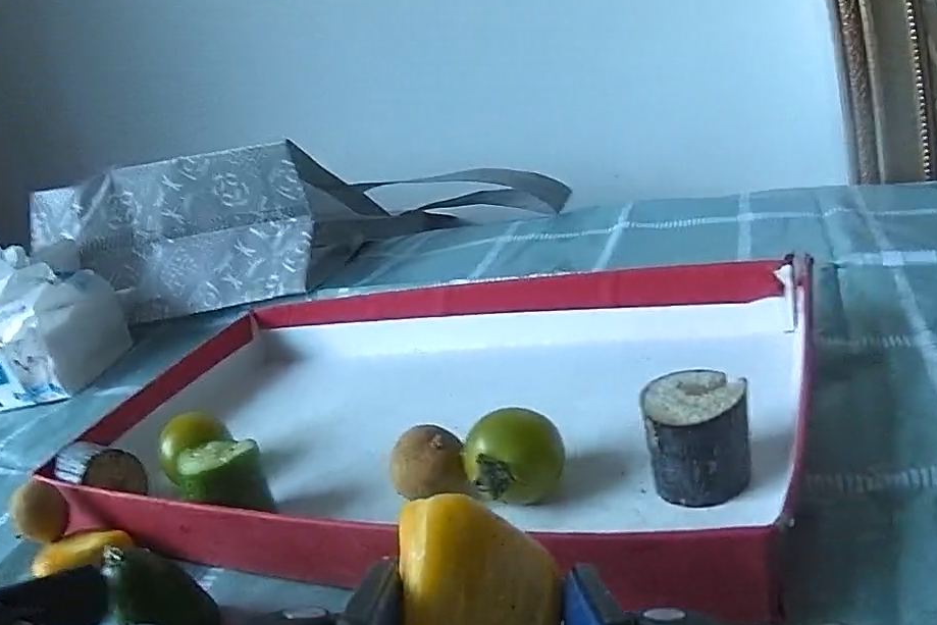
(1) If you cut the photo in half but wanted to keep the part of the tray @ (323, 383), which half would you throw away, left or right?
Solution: Right
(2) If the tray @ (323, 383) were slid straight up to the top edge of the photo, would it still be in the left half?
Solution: Yes
